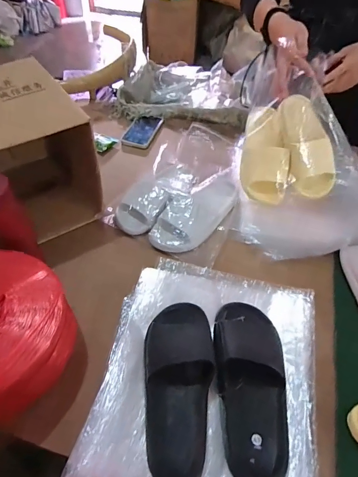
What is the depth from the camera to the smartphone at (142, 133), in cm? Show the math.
Opposite edges: (121, 144), (163, 120)
True span parallel to the image plane ≈ 14.6 cm
Apparent span = √((163 − 121)² + (144 − 120)²) = 48 px
Focal length ≈ 320 px
Distance = focal length × true span ÷ apparent span = 320 × 14.6 ÷ 48 = 97.3 cm
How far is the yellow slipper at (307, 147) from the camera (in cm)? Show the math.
Opposite edges: (297, 94), (319, 198)
True span parallel to the image plane ≈ 25.1 cm
Apparent span = √((319 − 297)² + (198 − 94)²) = 106 px
Distance = focal length × true span ÷ apparent span = 320 × 25.1 ÷ 106 = 75.8 cm
